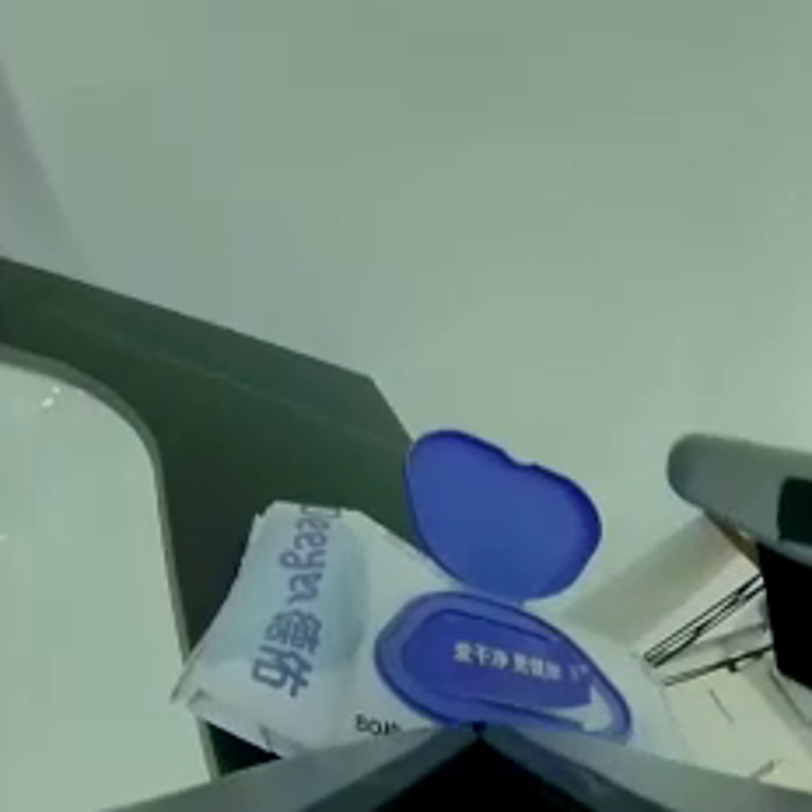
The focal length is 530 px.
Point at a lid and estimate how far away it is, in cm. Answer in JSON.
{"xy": [502, 526], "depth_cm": 25.4}
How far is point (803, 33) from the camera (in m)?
0.382
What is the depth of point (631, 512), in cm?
87.5
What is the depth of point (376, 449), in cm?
33.9
